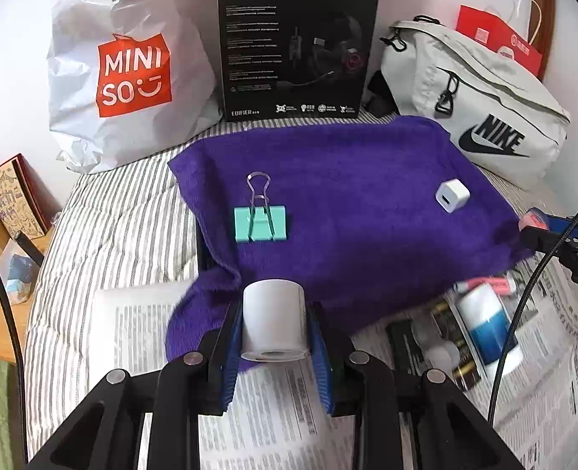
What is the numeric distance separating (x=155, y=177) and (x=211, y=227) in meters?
0.142

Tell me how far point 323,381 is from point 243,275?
4.92 inches

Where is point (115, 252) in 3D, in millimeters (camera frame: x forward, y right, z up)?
(203, -163, -16)

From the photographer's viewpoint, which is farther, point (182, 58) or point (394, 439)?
point (182, 58)

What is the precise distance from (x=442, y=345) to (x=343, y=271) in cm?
9.7

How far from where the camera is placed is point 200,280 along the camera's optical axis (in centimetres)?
14.8

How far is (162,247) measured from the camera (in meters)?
0.211

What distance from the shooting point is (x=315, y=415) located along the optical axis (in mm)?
135

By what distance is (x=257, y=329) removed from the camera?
9.6 centimetres

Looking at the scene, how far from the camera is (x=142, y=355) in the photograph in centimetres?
14.7

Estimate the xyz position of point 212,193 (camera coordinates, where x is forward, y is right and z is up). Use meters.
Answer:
(0.218, -0.067, 0.037)

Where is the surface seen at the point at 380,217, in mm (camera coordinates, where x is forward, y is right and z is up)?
(237, 88, 17)

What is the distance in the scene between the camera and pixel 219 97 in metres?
0.329

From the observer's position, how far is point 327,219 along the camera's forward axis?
23.0cm

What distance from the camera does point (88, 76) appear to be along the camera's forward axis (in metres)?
0.177

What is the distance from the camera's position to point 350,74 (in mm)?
317

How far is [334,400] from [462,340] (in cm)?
15.8

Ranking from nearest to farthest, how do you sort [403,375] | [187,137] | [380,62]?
[403,375], [187,137], [380,62]

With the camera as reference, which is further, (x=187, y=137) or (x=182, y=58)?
(x=187, y=137)

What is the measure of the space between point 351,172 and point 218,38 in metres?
0.246

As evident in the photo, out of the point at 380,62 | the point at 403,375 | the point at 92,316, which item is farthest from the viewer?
the point at 380,62

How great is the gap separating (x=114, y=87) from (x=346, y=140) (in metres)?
0.269

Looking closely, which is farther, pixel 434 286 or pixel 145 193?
pixel 145 193
